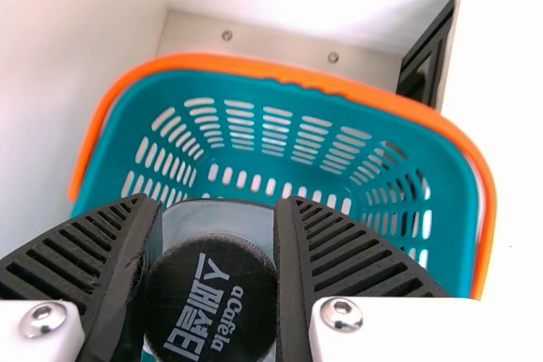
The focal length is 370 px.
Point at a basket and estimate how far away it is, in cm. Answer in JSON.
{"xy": [201, 125], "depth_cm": 36.6}
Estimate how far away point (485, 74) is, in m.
0.30
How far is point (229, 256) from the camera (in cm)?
10.0
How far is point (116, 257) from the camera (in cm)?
9.1
